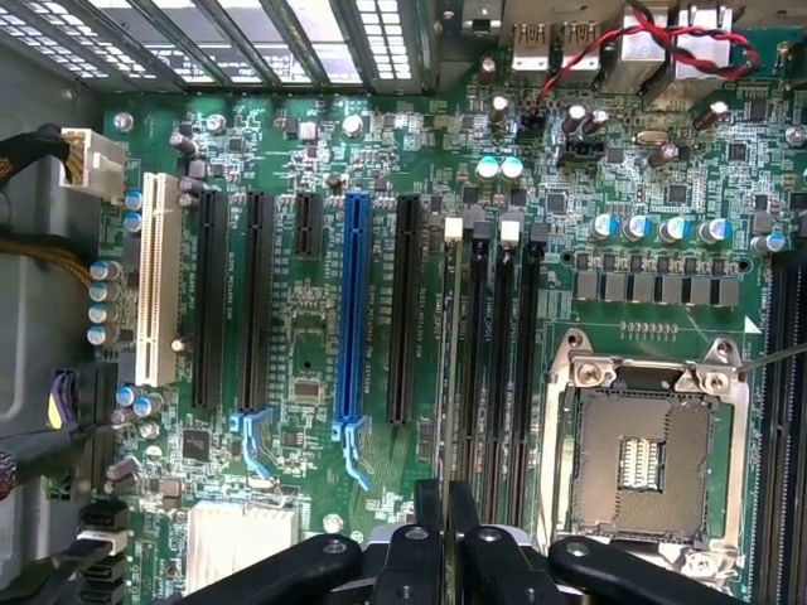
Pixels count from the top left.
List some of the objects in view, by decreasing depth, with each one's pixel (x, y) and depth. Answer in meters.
1. blue silver capacitor: [151, 403], 0.207 m
2. blue silver capacitor: [126, 396], 0.206 m
3. blue silver capacitor: [131, 221], 0.205 m
4. blue silver capacitor: [133, 201], 0.205 m
5. black expansion slot: [212, 250], 0.202 m
6. black expansion slot: [252, 380], 0.200 m
7. black expansion slot: [308, 206], 0.200 m
8. black memory slot: [470, 381], 0.197 m
9. white expansion slot: [158, 300], 0.197 m
10. black memory slot: [496, 405], 0.197 m
11. white power connector: [105, 160], 0.196 m
12. black expansion slot: [407, 250], 0.196 m
13. blue expansion slot: [348, 420], 0.196 m
14. black memory slot: [525, 357], 0.195 m
15. green motherboard: [623, 231], 0.192 m
16. black expansion slot: [779, 576], 0.188 m
17. blue silver capacitor: [604, 226], 0.187 m
18. blue silver capacitor: [636, 228], 0.186 m
19. blue silver capacitor: [715, 231], 0.182 m

